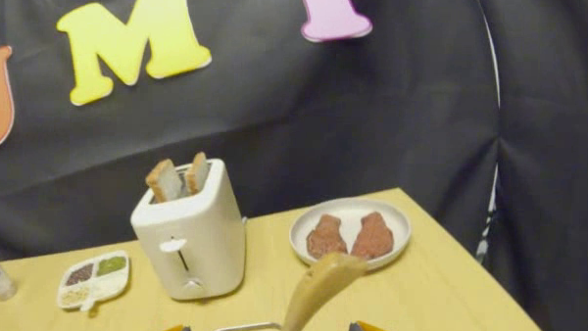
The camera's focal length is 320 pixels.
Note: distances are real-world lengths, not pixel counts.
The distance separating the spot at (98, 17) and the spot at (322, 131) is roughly 66.2 centimetres.
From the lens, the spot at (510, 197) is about 79.7 centimetres away.
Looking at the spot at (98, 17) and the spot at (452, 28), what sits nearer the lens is the spot at (98, 17).
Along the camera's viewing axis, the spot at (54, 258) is 60.1 centimetres out.
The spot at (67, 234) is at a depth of 69.9 centimetres.
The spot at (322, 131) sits 75.0 centimetres from the camera.
